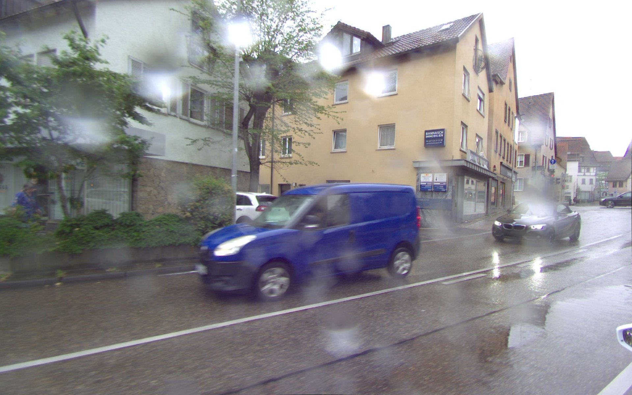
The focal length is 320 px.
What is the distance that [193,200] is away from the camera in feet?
24.6

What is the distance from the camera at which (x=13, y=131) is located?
6.05m

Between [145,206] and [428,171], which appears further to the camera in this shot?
[428,171]

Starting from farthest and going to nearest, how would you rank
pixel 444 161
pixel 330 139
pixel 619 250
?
pixel 330 139
pixel 444 161
pixel 619 250

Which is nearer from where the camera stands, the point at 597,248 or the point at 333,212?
the point at 333,212

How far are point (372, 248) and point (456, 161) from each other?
11233mm

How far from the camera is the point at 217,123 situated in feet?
41.0

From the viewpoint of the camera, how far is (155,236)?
23.0ft

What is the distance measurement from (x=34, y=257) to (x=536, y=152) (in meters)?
51.4

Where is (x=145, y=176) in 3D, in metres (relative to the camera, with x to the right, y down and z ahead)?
(-6.05, -0.80, 11.36)

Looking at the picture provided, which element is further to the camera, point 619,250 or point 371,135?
point 371,135

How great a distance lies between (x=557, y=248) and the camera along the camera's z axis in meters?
9.82

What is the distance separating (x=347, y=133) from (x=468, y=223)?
27.0 feet

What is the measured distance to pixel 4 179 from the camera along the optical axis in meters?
11.3

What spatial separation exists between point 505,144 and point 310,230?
29.5 metres

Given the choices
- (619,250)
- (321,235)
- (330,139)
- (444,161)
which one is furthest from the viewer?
(330,139)

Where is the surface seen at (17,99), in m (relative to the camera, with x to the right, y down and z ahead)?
(-6.01, -1.92, 6.48)

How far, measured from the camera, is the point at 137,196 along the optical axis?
436 inches

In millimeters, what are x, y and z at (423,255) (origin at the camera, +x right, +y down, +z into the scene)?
(2138, 1083, 6581)

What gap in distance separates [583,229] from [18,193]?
20.8 metres

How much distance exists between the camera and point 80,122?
7058mm

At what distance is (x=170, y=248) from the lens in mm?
7201

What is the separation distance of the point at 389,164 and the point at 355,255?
41.5 feet
